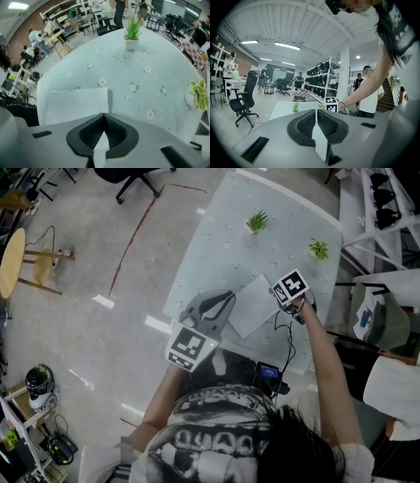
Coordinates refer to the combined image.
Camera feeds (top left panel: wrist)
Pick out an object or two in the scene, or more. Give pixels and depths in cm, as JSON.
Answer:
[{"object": "paper", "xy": [77, 103], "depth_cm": 15.8}]

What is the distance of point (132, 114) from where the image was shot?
0.124m

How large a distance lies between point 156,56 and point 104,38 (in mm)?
270

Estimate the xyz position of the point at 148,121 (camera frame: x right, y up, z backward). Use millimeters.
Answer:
(105, -91, -109)

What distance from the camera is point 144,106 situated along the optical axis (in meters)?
0.126

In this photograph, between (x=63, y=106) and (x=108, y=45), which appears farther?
(x=108, y=45)

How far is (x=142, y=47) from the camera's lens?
206mm

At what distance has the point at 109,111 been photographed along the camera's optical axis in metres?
0.137

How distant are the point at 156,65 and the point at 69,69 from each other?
33.3cm

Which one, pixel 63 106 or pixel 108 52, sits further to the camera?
pixel 108 52

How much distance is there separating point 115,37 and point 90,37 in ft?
8.058

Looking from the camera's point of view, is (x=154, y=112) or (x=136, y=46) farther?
(x=136, y=46)

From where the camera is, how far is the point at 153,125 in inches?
4.22

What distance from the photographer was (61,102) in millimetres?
169

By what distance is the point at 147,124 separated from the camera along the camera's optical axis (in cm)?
11.5

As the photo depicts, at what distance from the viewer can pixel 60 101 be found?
0.562 feet

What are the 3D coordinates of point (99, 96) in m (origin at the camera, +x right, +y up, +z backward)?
(-0.015, -0.034, -0.156)

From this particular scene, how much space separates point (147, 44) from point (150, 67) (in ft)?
0.461
